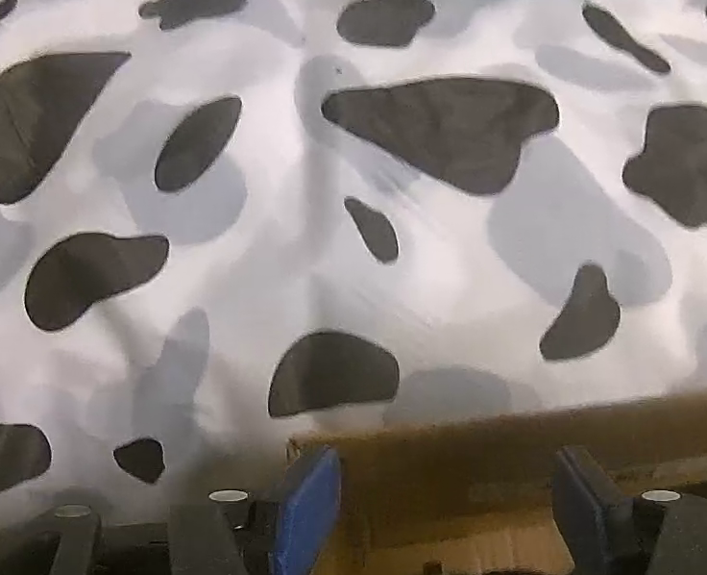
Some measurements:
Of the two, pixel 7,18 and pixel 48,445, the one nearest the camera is pixel 48,445.
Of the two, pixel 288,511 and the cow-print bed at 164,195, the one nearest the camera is pixel 288,511.
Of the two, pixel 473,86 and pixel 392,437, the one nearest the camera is pixel 392,437.
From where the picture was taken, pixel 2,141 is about 30.0 centimeters away.
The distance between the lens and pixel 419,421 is 27.2 centimeters.
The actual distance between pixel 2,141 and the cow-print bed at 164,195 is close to 9.5 centimeters.
